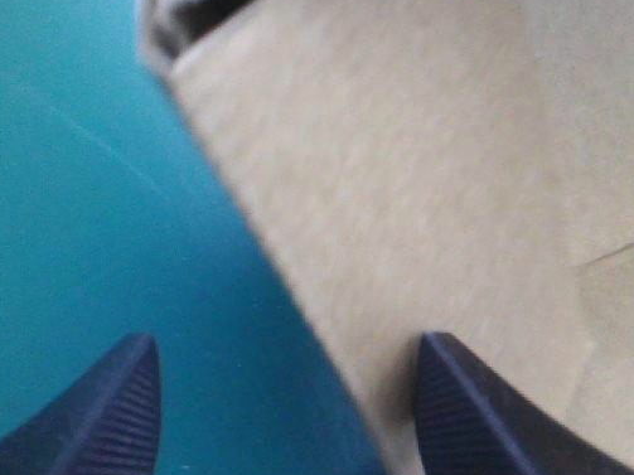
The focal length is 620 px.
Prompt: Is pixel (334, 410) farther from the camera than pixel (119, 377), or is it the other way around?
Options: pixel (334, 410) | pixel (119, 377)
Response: pixel (334, 410)

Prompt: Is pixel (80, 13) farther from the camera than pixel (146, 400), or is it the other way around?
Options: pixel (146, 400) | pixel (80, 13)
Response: pixel (80, 13)

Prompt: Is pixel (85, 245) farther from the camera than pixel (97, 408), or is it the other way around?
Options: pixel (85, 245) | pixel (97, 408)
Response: pixel (85, 245)

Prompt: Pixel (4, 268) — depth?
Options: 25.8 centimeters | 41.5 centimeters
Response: 25.8 centimeters

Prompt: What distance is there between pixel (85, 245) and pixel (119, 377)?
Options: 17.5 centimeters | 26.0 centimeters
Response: 17.5 centimeters

